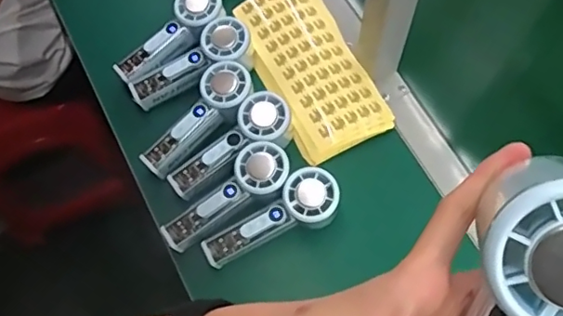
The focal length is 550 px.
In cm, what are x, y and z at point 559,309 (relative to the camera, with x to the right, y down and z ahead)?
(9.5, 5.2, 18.8)

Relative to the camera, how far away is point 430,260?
0.227 meters

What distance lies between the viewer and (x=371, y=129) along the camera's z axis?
2.082 ft

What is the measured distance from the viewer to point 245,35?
2.100ft

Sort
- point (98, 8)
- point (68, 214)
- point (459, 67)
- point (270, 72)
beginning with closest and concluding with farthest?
point (270, 72), point (98, 8), point (68, 214), point (459, 67)

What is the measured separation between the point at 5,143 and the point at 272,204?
0.667m

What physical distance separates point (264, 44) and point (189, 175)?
19.5cm

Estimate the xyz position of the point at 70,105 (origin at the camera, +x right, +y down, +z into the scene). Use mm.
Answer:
(-396, -98, 1029)

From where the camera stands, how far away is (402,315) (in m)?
0.221

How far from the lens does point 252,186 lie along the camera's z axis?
0.581m

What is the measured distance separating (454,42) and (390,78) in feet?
3.607

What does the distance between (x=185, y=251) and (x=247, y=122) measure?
0.159 m

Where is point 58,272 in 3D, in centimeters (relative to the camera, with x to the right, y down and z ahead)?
(-54.0, 27.9, 133.4)

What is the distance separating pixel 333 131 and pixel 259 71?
0.127 m

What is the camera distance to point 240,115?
0.609 m

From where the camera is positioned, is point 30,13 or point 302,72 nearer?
point 302,72

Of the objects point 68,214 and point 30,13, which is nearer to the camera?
point 30,13

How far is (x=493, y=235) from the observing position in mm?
190

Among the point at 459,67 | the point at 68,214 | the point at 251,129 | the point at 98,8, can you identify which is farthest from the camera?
the point at 459,67

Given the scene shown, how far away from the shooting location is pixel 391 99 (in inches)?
26.41

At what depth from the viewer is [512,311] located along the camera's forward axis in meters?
0.191

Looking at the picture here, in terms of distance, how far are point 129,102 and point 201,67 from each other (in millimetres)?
98

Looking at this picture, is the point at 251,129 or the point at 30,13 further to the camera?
the point at 30,13
